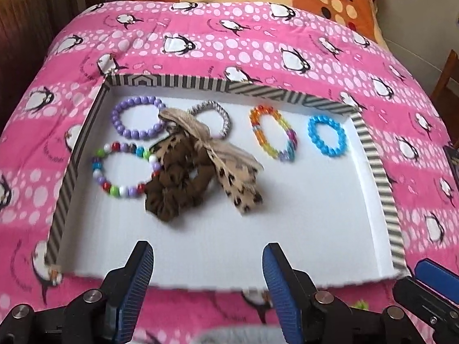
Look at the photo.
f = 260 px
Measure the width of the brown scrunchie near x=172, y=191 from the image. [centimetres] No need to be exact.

About 4cm.

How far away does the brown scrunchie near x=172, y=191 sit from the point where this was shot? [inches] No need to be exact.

About 8in.

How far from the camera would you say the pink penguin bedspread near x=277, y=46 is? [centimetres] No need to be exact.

About 37cm.

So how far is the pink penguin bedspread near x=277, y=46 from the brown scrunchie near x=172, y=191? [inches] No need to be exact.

About 13in.

